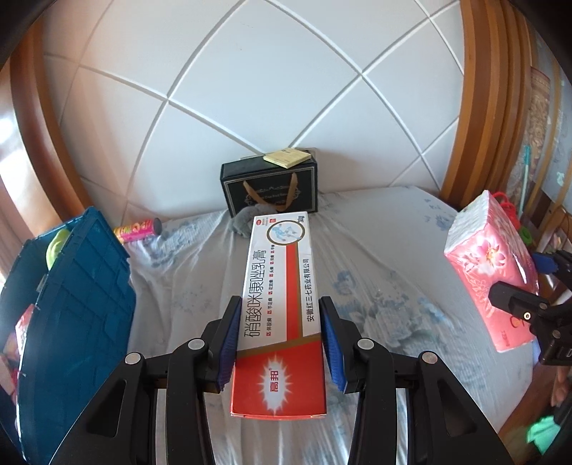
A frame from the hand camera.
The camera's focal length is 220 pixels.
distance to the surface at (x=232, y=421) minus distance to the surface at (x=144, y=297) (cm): -21.0
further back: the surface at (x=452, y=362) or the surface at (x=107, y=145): surface at (x=107, y=145)
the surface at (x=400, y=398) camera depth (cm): 30.2
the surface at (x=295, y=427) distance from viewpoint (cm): 30.3
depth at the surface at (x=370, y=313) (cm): 45.5
